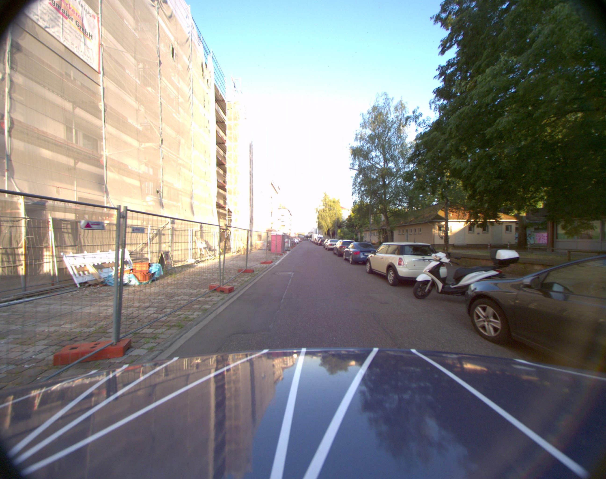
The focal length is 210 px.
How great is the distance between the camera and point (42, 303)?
205 inches

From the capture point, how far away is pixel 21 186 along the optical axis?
6.61m

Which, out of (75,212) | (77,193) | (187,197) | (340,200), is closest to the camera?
(75,212)

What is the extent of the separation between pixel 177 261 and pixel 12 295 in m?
6.53

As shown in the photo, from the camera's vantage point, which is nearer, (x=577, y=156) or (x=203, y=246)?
(x=577, y=156)

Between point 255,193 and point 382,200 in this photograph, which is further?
point 255,193

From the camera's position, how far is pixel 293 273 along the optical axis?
10284 mm

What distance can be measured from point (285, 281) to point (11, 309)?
6.89 metres

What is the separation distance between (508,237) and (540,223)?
4.97 metres

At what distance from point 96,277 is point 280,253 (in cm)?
1375

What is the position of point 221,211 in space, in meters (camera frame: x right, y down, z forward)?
(-8.59, -3.12, 21.99)

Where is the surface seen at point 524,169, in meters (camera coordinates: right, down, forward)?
(6.30, -2.07, 6.07)

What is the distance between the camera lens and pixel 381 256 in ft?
26.8

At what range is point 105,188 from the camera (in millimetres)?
9397

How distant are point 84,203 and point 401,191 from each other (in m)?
20.8

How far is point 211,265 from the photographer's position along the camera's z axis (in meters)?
12.6

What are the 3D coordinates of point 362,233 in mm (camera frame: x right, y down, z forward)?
(12598, -1856, 45697)

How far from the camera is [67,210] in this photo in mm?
6614

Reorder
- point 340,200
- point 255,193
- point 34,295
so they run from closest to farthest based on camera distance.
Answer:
point 34,295, point 255,193, point 340,200

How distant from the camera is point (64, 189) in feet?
25.6

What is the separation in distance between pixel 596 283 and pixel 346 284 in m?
5.70

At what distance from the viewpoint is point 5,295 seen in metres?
5.09

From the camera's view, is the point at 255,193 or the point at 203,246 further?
the point at 255,193
